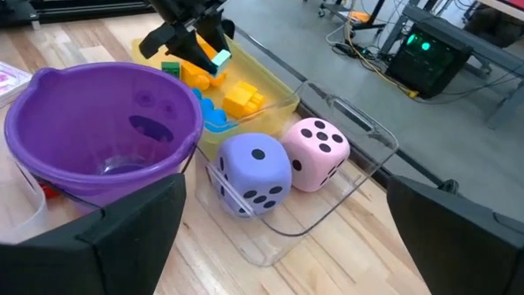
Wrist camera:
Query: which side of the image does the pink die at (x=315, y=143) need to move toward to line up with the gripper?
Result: left
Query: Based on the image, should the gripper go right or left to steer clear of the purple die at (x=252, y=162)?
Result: right
